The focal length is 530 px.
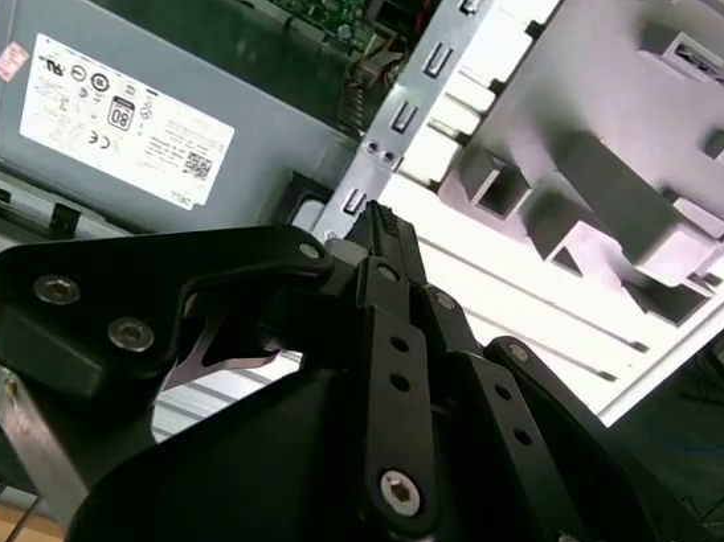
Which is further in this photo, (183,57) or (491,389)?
(183,57)

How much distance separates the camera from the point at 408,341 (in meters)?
0.098

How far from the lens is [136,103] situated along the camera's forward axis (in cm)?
19.8

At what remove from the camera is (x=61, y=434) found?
0.069 m

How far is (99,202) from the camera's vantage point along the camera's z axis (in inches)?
8.64

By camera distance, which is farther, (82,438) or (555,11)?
(555,11)

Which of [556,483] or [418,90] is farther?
[418,90]

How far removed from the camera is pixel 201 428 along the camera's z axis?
0.230 feet

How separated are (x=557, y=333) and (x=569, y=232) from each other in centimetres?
13.4

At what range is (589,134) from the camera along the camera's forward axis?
35.6 cm

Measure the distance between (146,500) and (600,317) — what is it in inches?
17.60

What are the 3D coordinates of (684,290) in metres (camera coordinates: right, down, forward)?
(0.241, 0.014, 0.397)

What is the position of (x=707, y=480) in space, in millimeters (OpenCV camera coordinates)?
(1191, 724, 1833)

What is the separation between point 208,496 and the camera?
61 mm

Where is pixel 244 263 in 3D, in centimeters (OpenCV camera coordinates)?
(-2.3, -0.1, 10.2)

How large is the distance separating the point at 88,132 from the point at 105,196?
27 mm

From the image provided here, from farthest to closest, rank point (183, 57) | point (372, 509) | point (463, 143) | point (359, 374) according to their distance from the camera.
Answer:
point (463, 143) → point (183, 57) → point (359, 374) → point (372, 509)

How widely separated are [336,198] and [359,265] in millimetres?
83

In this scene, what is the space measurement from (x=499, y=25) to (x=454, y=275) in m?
0.185

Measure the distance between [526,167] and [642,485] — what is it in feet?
0.998

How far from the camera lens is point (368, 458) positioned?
0.068 metres

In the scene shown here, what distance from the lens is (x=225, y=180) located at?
0.704 feet

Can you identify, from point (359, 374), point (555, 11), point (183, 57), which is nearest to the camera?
point (359, 374)
